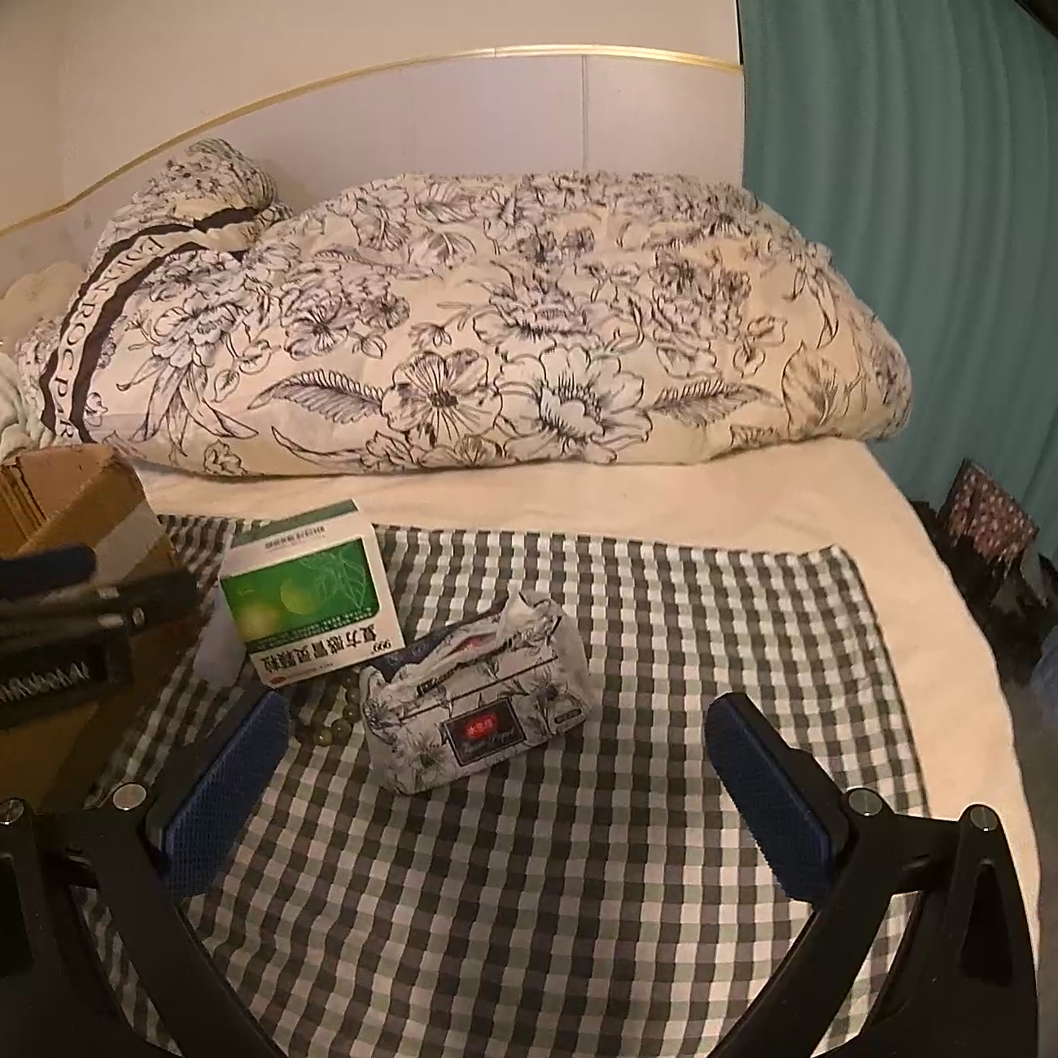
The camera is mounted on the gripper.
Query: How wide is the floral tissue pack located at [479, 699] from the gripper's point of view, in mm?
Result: I'd say 79 millimetres.
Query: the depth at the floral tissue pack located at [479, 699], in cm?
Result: The floral tissue pack located at [479, 699] sits about 26.1 centimetres away.
